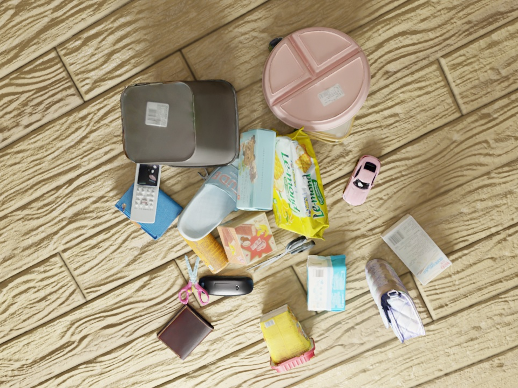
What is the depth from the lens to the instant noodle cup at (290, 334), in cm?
118.8
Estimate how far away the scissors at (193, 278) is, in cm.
121.0
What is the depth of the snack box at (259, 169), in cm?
107.2
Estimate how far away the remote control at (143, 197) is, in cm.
115.0
